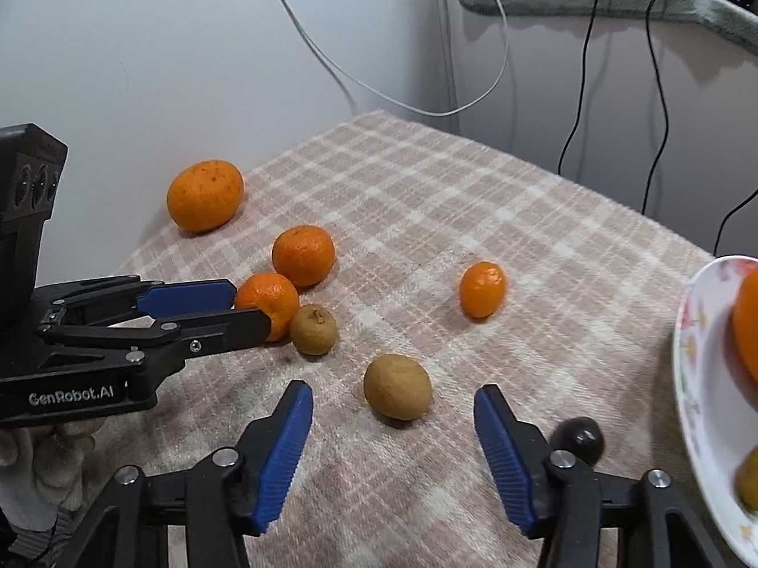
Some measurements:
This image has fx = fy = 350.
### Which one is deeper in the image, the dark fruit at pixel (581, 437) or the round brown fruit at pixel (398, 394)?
It's the round brown fruit.

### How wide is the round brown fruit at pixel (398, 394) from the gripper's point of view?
Around 2.9 centimeters, I'd say.

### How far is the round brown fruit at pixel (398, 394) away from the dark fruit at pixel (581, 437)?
I get 7.5 centimeters.

